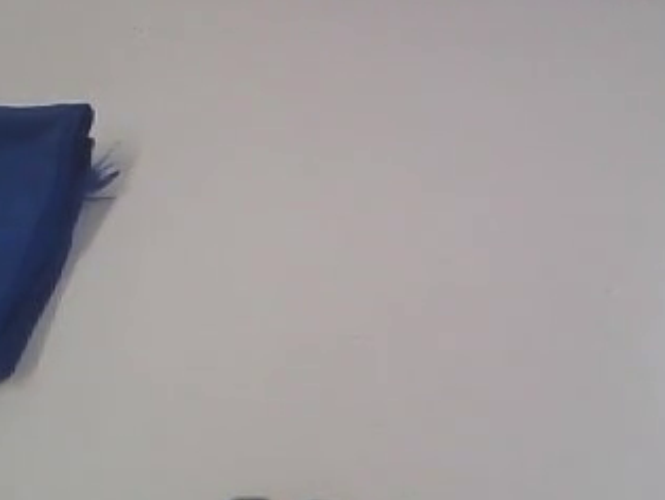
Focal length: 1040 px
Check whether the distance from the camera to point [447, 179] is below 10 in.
No.
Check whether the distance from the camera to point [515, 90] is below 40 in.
Yes.
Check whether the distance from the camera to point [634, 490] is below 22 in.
Yes.
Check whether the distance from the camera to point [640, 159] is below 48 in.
Yes.
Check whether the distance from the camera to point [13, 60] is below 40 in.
Yes.
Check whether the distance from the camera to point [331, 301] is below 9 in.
No.
